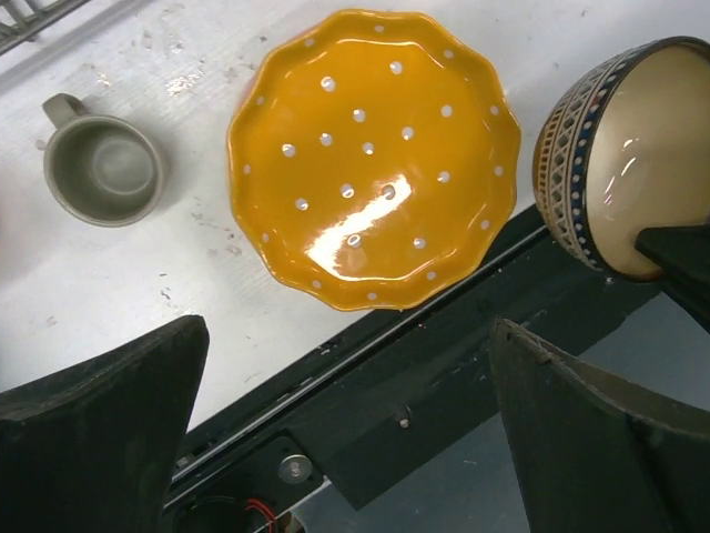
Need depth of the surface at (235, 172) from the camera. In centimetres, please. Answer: 30.7 cm.
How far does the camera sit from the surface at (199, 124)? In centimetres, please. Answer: 34.3 cm.
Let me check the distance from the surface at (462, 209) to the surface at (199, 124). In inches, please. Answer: 7.8 in.
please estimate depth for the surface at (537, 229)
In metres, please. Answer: 0.432 m.
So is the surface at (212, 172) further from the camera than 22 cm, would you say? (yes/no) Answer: Yes.
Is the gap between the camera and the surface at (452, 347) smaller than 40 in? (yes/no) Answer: Yes.
